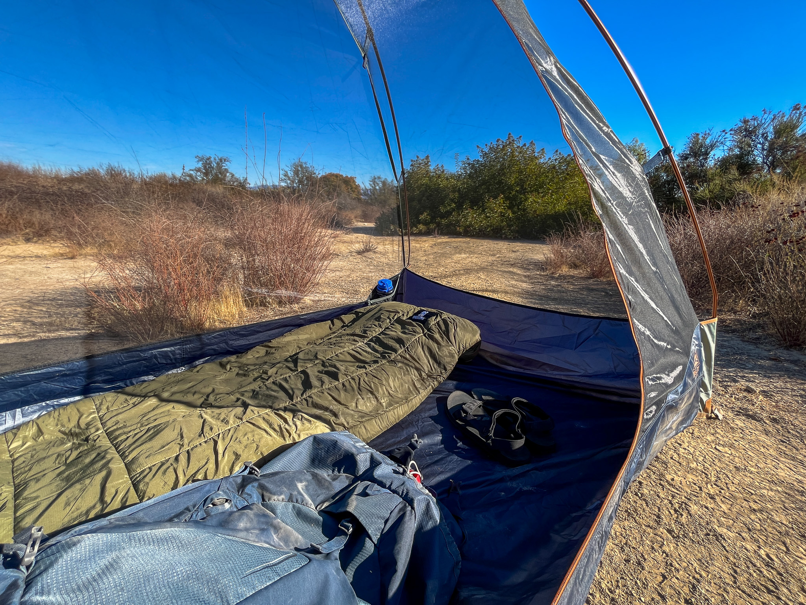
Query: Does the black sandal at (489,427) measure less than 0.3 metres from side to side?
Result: Yes
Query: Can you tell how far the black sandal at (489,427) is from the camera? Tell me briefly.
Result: 1.07 metres.
